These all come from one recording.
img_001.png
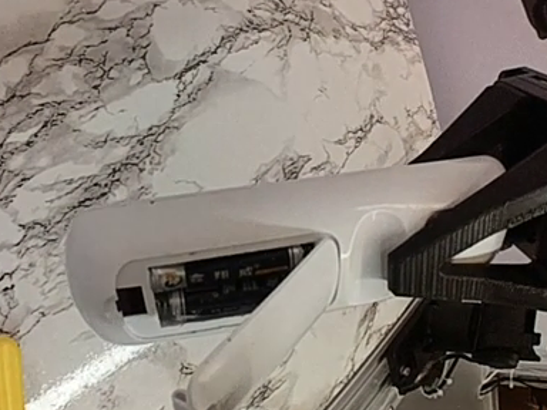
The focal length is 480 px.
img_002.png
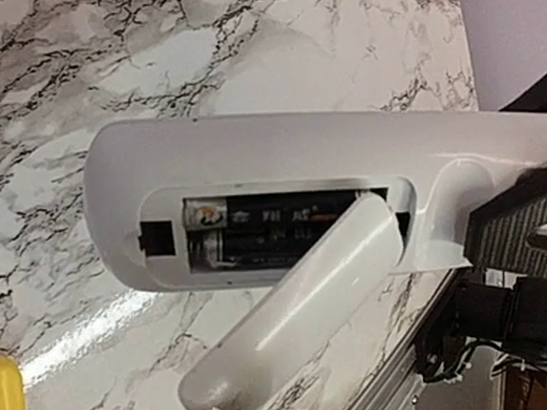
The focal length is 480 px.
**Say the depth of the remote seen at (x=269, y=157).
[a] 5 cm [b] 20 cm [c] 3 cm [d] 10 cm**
[d]

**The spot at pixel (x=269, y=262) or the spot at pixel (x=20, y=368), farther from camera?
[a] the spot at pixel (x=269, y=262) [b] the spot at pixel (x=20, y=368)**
[b]

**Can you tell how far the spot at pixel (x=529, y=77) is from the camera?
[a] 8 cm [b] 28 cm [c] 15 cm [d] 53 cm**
[d]

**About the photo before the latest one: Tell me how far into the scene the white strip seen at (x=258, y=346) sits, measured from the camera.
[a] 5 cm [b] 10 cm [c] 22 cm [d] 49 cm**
[b]

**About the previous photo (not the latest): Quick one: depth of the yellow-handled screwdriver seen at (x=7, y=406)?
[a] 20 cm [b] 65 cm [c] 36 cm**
[a]

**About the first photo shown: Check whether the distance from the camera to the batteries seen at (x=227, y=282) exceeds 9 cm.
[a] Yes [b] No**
[a]

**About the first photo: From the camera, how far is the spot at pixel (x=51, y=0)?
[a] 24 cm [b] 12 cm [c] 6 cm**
[a]

